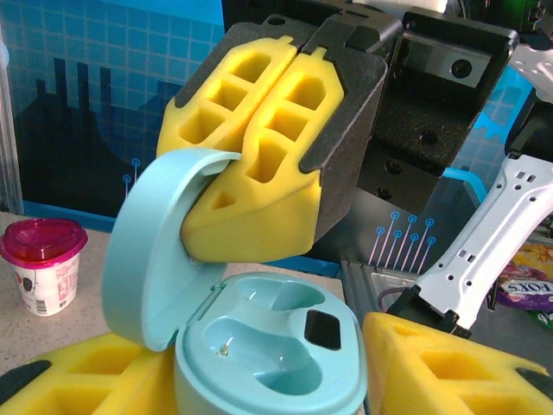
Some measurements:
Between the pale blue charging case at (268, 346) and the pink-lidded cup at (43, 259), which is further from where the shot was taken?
pink-lidded cup
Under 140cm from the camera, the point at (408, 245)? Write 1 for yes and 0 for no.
1
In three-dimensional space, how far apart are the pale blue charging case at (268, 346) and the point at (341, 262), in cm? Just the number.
66.2
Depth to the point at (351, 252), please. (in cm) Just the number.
71.6
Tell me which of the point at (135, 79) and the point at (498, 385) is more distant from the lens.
point at (135, 79)
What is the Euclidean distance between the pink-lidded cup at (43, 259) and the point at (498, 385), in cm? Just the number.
47.1
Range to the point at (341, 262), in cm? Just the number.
71.7
